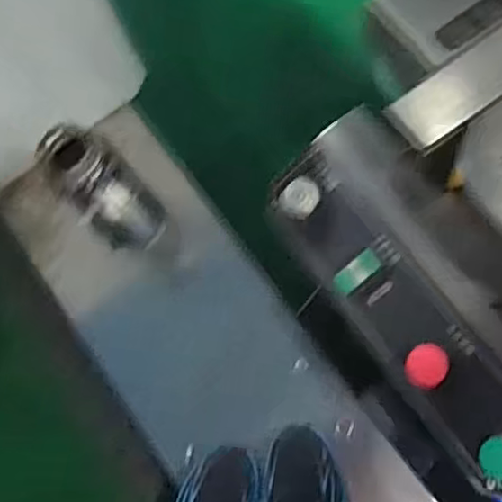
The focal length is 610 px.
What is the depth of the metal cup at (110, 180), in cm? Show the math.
Opposite edges: (48, 130), (157, 242)
Physical span ≈ 19.1 cm
Apparent span = √((157 - 48)² + (242 - 130)²) = 156 px
Distance from the camera = focal length × physical span / apparent span = 610 × 19.1 / 156 = 74.7 cm
